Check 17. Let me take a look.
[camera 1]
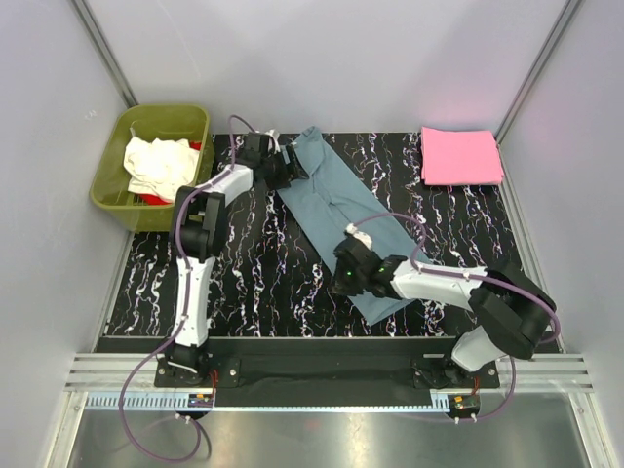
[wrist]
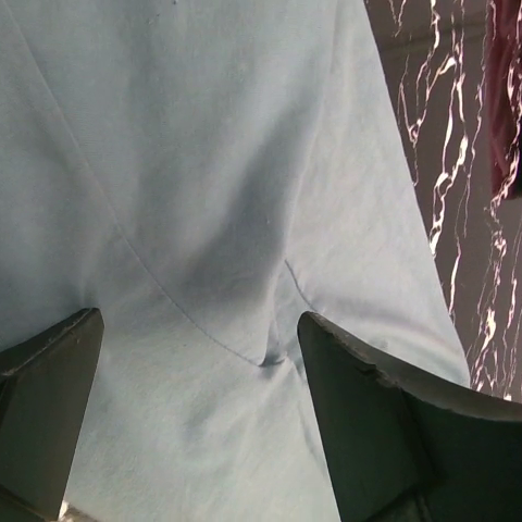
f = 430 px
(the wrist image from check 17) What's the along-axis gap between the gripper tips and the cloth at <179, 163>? Looking down the gripper's axis, the fingertips are behind the cloth at <179, 163> by 1.8 in.
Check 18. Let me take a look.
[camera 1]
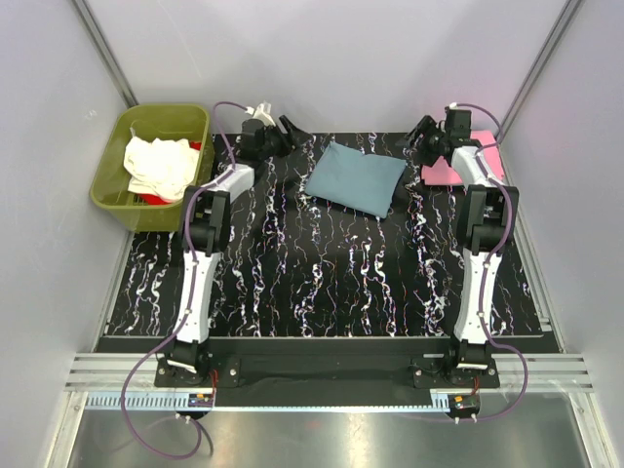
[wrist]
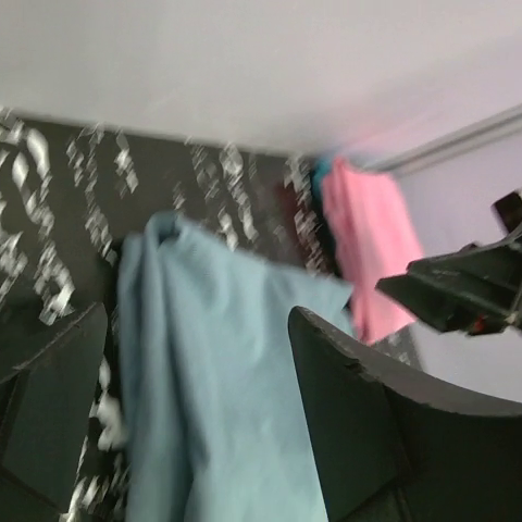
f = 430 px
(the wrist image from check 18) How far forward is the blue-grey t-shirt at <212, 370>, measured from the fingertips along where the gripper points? In the gripper's forward direction, the gap from the tips to the blue-grey t-shirt at <212, 370> measures 1.1 in.
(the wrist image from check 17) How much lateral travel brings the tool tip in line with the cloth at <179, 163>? The TCP must translate sideways to align with the cloth at <179, 163>, by 0.3 in to the left.
